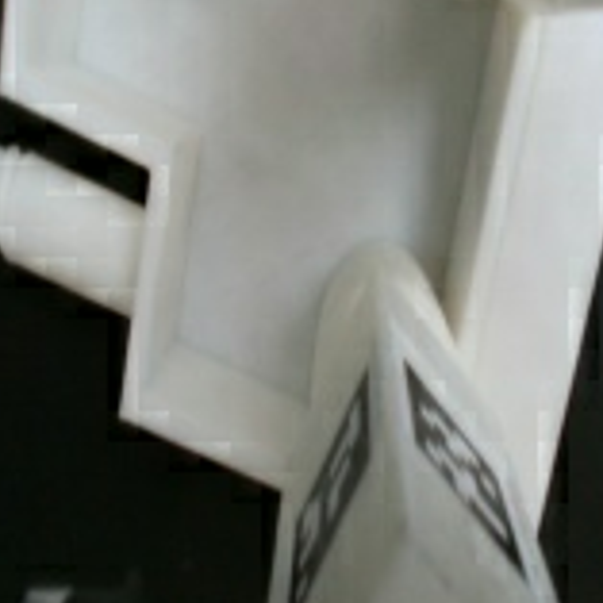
Prompt: Now determine: point (397, 416) or point (24, 301), which is farther from the camera?
(a) point (24, 301)
(b) point (397, 416)
Response: a

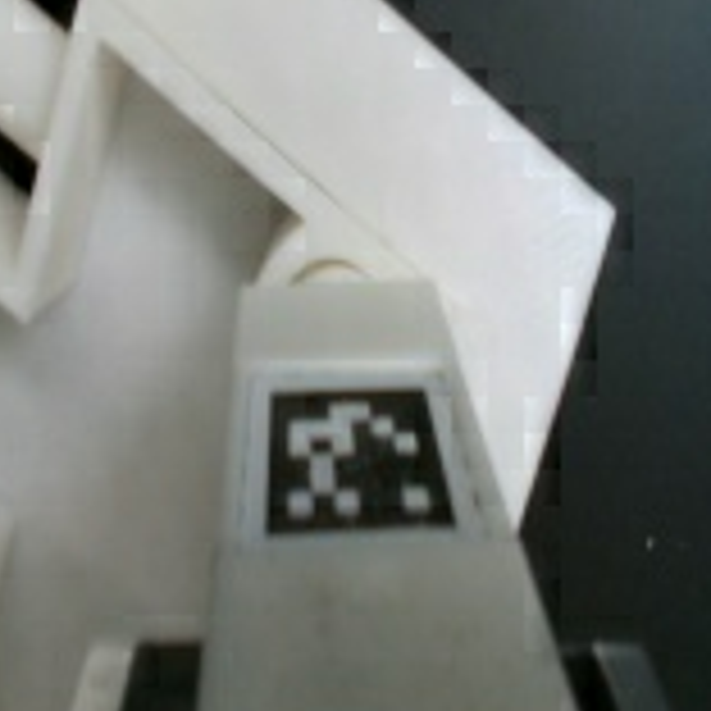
Prompt: Now determine: point (471, 353) or point (681, 348), which is farther from the camera?
(a) point (681, 348)
(b) point (471, 353)
Response: a

